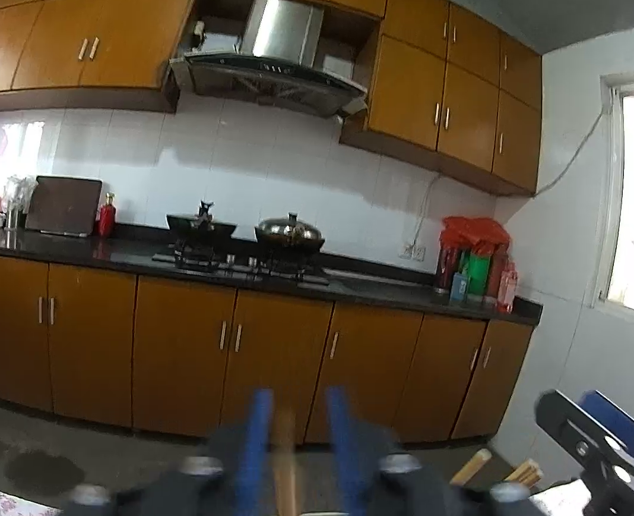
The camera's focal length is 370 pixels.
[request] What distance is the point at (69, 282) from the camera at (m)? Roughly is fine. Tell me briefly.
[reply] The point at (69, 282) has a depth from the camera of 1.10 meters.
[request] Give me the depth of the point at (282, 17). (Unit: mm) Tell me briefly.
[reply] The camera sees the point at (282, 17) at a depth of 1414 millimeters.
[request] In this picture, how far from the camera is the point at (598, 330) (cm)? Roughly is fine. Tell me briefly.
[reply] Looking through the camera, the point at (598, 330) is about 127 centimeters away.
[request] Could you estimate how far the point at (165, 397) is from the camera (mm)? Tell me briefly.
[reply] The point at (165, 397) has a depth from the camera of 1245 millimeters.
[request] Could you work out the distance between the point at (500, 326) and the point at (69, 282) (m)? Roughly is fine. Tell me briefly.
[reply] The distance separating the point at (500, 326) and the point at (69, 282) is roughly 1.87 meters.
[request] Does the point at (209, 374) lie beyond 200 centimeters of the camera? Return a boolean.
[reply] False
